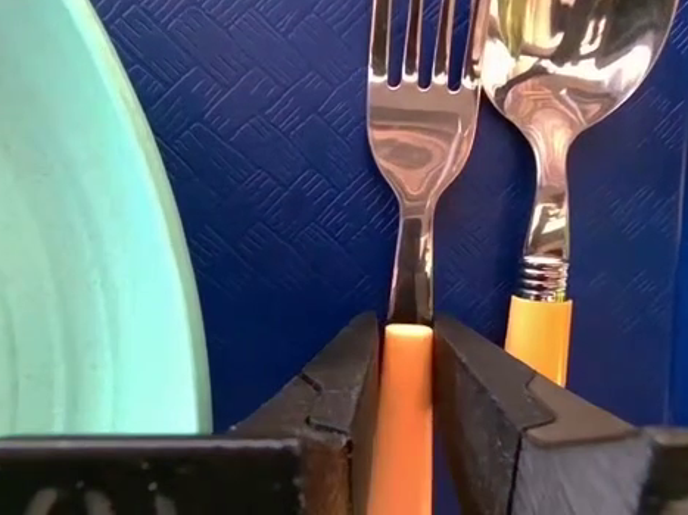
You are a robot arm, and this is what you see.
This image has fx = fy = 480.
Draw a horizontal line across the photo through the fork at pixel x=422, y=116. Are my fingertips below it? yes
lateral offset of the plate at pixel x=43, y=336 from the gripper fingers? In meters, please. left by 0.073 m
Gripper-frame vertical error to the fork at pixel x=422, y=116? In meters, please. up by 0.047 m
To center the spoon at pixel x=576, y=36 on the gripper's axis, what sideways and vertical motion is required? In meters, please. right by 0.033 m, up by 0.063 m
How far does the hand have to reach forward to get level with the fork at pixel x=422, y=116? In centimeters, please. 0.7 cm
